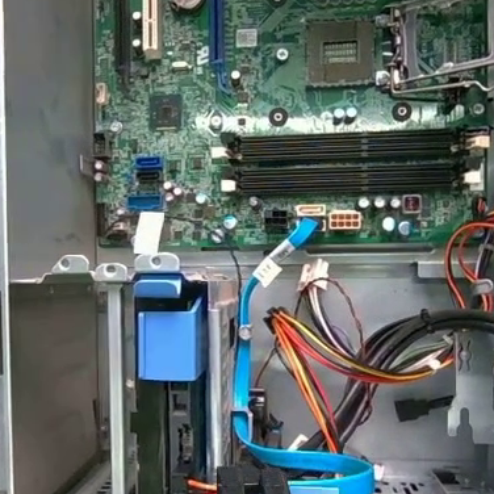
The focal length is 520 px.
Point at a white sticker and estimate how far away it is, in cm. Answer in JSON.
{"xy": [151, 222], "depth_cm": 28.5}
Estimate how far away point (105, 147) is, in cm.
33.9
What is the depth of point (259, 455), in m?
0.24
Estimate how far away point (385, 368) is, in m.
0.29
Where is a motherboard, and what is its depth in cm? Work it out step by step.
Position in the image: (256, 113)
Endpoints: (96, 109), (489, 109)
Size in pixels = 489 - 96 = 393 px
True size ≈ 24.8 cm
Depth = focal length * true size / size in pixels = 520 * 24.8 / 393 = 32.8 cm
